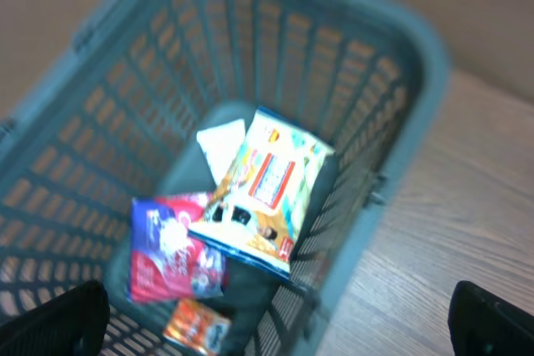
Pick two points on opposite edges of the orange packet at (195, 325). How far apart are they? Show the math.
Real size ≈ 7.2 cm
Opposite edges: (172, 315), (223, 339)
Size in pixels = sqrt((223 - 172)^2 + (339 - 315)^2) = 56 px
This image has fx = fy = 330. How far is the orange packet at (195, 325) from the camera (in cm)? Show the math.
Distance from the camera = focal length * real size / size in pixels = 330 * 7.2 / 56 = 42.4 cm
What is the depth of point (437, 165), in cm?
54.1
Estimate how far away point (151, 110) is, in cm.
38.9
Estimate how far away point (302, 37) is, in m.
0.360
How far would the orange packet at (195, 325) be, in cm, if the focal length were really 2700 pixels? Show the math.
Distance from the camera = focal length * real size / size in pixels = 2700 * 7.2 / 56 = 347.1 cm
